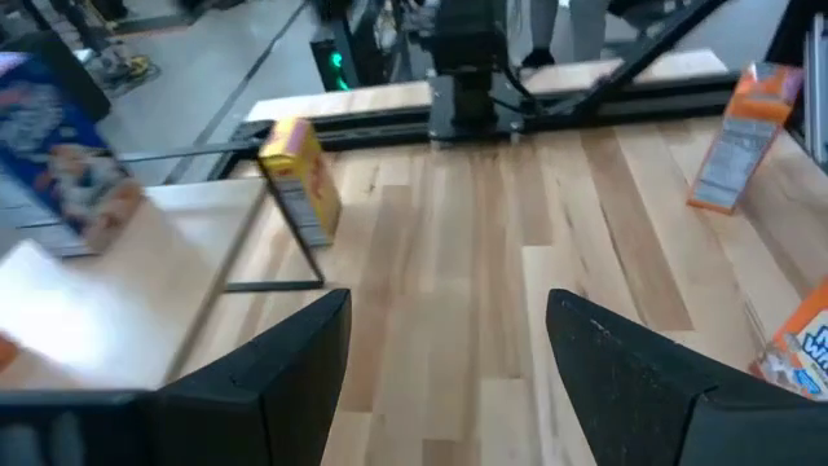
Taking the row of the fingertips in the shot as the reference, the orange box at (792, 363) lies below it.
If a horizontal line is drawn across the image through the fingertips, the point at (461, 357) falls below it.
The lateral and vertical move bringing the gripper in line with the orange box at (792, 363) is 0.234m to the right and 0.114m down.
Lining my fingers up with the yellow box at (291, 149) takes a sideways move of 0.134m to the left.
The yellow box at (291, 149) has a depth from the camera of 0.411m.
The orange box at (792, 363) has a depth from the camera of 0.270m.
